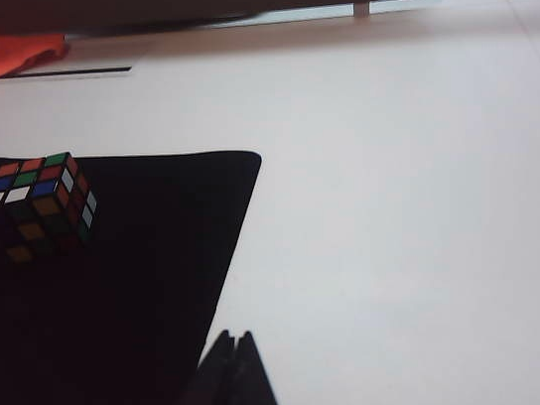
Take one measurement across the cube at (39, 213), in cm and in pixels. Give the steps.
Real size ≈ 7.6 cm
Edge pixels: (26, 161), (50, 253)
Size in pixels = √((50 - 26)² + (253 - 161)²) = 95 px
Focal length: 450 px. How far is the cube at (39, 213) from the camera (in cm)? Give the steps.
Distance = focal length · real size / size in pixels = 450 · 7.6 / 95 = 36.0 cm
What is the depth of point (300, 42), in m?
0.634
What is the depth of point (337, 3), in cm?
65.9
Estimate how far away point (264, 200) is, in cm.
38.1
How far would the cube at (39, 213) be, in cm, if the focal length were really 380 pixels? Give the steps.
Distance = focal length · real size / size in pixels = 380 · 7.6 / 95 = 30.4 cm
